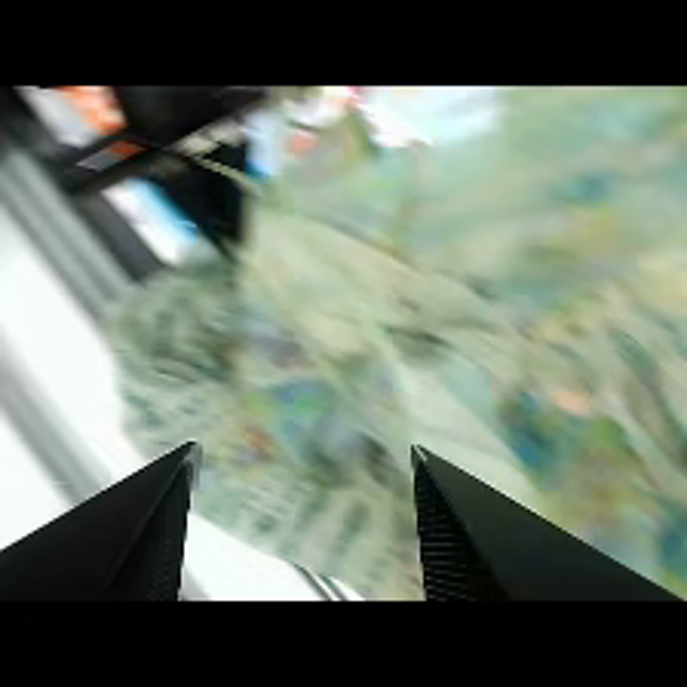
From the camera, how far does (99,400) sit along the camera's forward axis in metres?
0.540

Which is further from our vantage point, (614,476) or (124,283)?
(124,283)

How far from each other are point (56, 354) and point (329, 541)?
0.264m

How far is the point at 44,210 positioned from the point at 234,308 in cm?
22.3

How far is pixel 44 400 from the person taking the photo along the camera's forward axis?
0.553 meters

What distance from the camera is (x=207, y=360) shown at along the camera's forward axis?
0.511 metres

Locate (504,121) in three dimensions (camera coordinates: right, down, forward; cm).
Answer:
(13.4, -16.7, 45.8)

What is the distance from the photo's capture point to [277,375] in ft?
1.496

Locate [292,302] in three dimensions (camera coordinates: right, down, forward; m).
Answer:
(-0.004, -0.049, 0.445)

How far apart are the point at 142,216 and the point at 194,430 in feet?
0.618

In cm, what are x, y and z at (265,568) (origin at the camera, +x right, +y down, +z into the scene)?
(-2.3, 13.2, 48.7)

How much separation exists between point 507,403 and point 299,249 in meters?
0.161

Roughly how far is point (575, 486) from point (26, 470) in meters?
0.396

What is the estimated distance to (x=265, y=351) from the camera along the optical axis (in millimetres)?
456

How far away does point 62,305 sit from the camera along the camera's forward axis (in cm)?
56.6

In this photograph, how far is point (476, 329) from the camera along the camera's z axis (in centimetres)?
43.4

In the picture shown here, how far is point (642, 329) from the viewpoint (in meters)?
0.422

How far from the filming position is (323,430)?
1.506 feet

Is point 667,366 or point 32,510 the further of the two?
point 32,510

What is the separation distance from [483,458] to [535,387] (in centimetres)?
5.7
